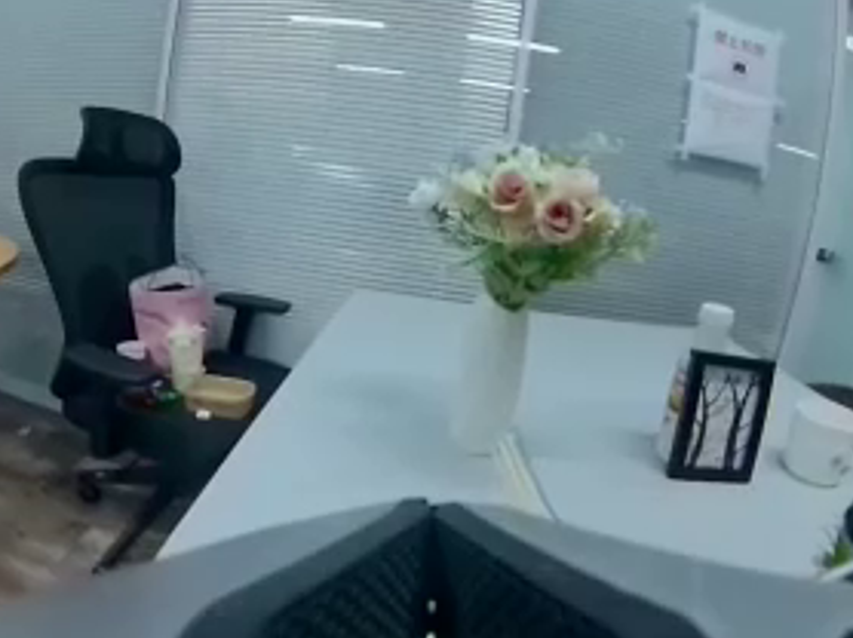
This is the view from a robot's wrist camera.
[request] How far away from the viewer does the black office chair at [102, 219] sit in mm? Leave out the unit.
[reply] 1047
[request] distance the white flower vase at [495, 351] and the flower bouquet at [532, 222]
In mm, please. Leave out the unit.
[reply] 159
